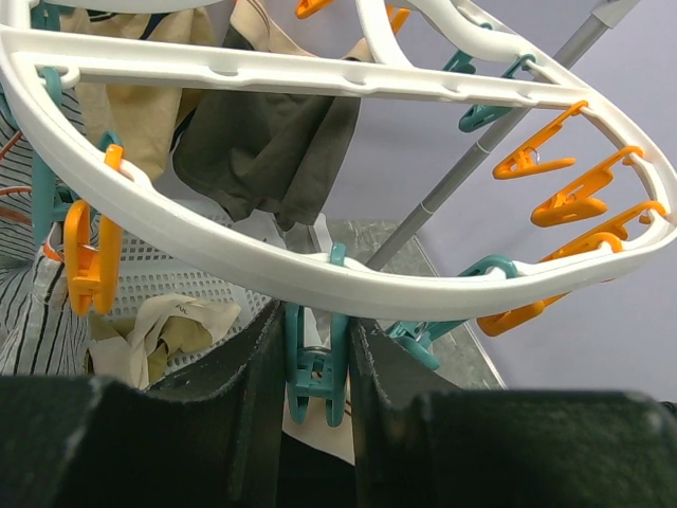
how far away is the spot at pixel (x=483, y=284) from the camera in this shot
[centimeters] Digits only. 12.3
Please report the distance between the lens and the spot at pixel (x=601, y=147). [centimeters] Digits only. 70.6
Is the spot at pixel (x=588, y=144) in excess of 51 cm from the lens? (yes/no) Yes.
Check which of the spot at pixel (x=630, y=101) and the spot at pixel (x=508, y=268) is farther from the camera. spot at pixel (x=630, y=101)
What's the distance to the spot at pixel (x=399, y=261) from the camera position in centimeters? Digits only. 88.1
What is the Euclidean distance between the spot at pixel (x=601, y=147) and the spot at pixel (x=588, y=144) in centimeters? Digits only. 2.2
